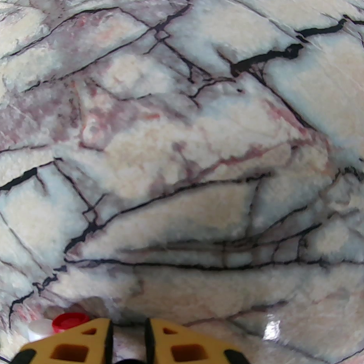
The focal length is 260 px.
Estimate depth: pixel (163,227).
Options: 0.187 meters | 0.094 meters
0.094 meters
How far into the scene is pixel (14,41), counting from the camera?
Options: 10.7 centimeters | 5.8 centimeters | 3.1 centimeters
10.7 centimeters
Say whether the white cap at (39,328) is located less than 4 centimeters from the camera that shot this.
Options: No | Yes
No
